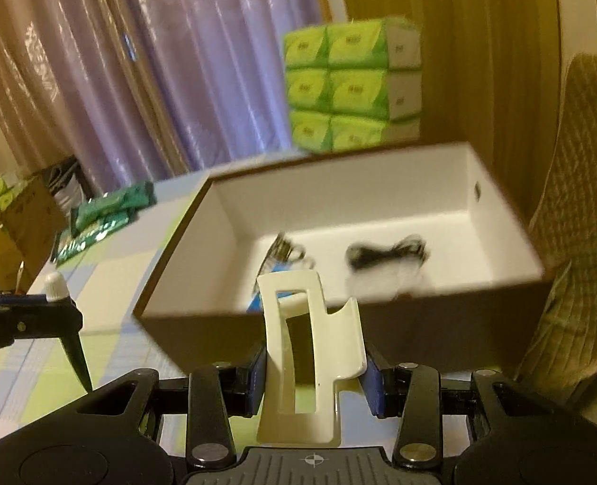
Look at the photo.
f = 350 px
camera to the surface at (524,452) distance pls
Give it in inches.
1.9

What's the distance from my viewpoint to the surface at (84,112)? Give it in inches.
57.2

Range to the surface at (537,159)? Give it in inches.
29.6

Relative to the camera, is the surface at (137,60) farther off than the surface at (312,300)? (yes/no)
Yes.

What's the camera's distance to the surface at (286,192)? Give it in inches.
18.2

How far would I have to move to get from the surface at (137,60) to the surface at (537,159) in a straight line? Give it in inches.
60.9

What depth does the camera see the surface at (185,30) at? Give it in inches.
51.5

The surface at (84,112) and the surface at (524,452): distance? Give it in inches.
75.8

